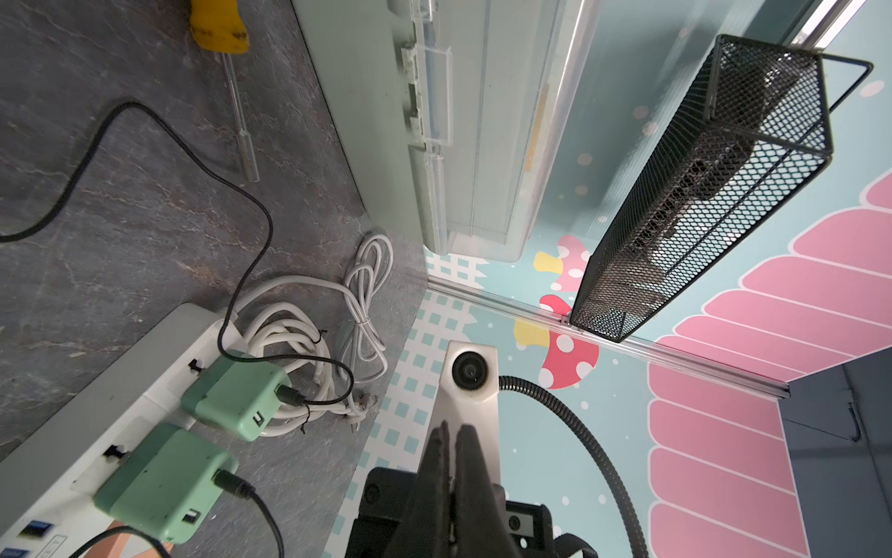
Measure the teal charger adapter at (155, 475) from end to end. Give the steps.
Physical size ≈ 5.2 cm
Edges: (125, 456), (209, 510)
Size in pixels = √((209 − 125)² + (510 − 456)²) = 100 px
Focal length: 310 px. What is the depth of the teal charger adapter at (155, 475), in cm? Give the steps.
Depth = focal length × physical size / size in pixels = 310 × 5.2 / 100 = 16.1 cm
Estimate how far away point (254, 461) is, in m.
0.32
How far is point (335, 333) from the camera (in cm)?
42.3
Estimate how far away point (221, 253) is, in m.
0.23
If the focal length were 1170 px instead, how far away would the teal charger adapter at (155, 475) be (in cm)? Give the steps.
Depth = focal length × physical size / size in pixels = 1170 × 5.2 / 100 = 60.8 cm
